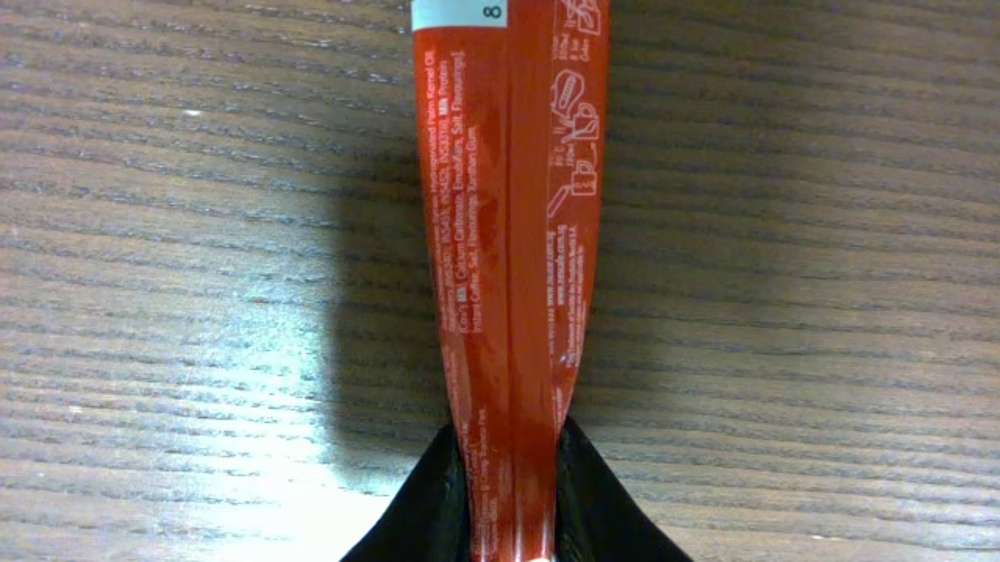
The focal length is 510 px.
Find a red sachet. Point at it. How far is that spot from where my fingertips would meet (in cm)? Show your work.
Where the fingertips would meet: at (494, 465), depth ~ 9.5 cm
Red sachet: at (508, 234), depth ~ 7.5 cm
Ahead = object depth - fingertip depth = 7.5 - 9.5 = -2.0 cm
Right of the fingertips ~ 0.2 cm
Down from the fingertips ~ -4.1 cm
Total distance = sqrt(ahead**2 + right**2 + down**2) = sqrt((-2.0)**2 + 0.2**2 + (-4.1)**2) = 4.6 cm
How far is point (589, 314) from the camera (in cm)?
9.2
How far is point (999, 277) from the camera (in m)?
0.095
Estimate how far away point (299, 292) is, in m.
0.088
